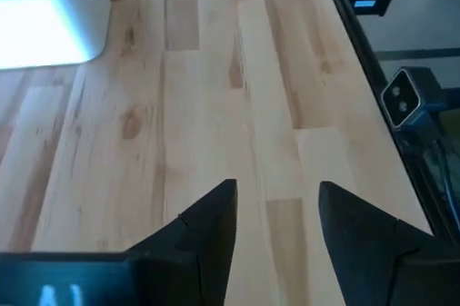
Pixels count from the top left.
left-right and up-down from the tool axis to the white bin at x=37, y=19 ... 21.2cm to the left, then 7.3cm up
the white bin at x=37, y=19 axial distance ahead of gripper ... 19.4cm
